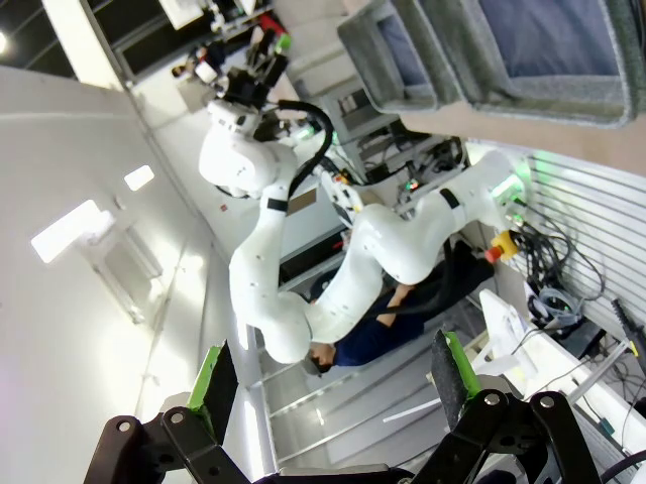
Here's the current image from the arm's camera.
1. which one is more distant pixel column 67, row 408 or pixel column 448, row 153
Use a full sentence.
Of pixel column 67, row 408 and pixel column 448, row 153, the more remote from the camera is pixel column 448, row 153.
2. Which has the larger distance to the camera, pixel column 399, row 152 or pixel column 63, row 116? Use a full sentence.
Comparing pixel column 63, row 116 and pixel column 399, row 152, the more distant object is pixel column 63, row 116.
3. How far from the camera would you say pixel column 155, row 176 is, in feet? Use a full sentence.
Relative to the camera, pixel column 155, row 176 sits at a depth of 16.5 feet.
